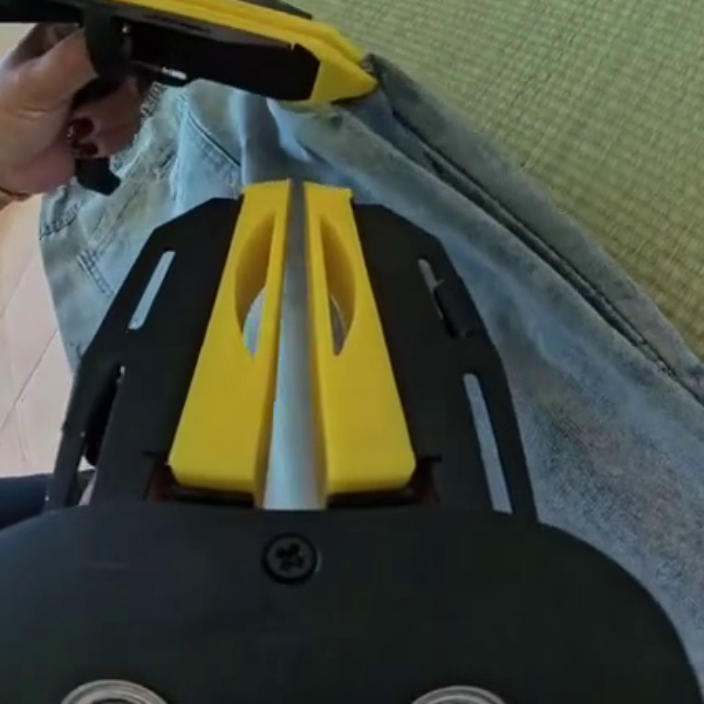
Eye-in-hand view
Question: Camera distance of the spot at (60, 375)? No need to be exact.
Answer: Depth: 144 cm.

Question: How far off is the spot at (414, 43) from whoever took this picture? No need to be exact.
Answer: Looks like 25 cm.

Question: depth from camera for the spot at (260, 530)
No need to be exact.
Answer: That's 6 cm.

